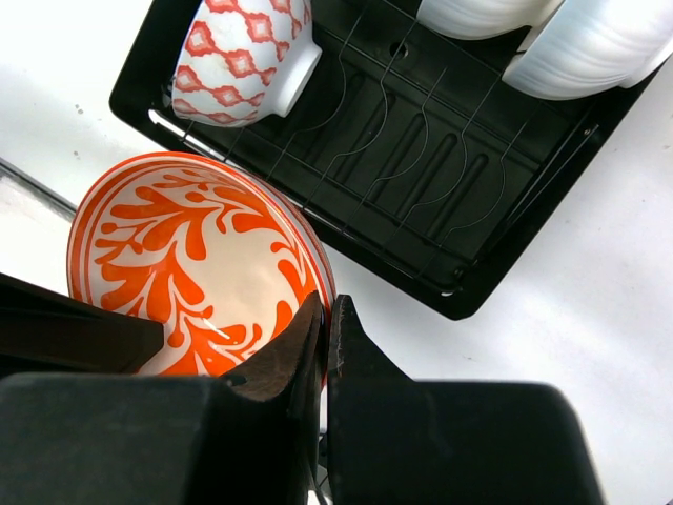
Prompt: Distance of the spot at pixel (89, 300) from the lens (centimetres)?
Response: 17.3 centimetres

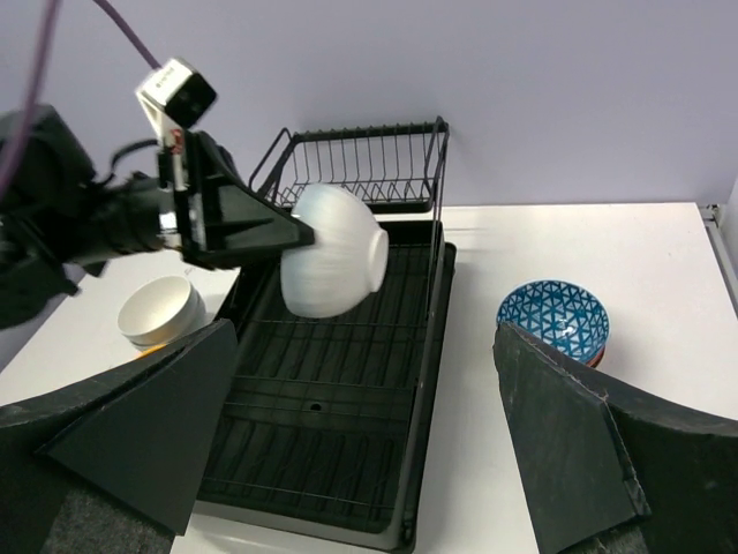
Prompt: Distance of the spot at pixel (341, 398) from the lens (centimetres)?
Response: 56.2 centimetres

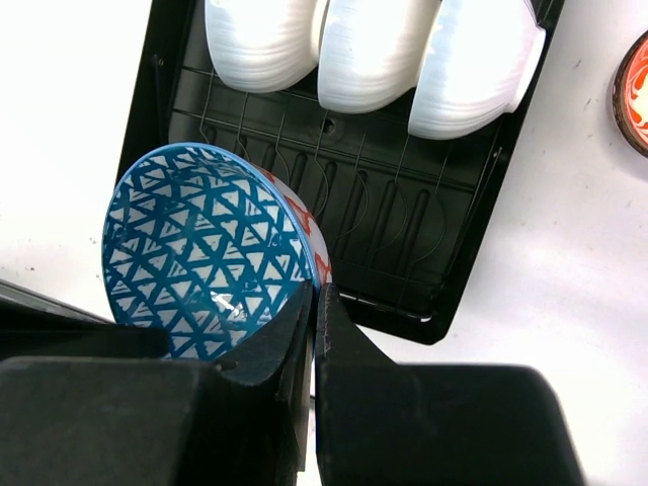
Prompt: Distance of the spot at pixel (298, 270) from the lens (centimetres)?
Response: 19.4 centimetres

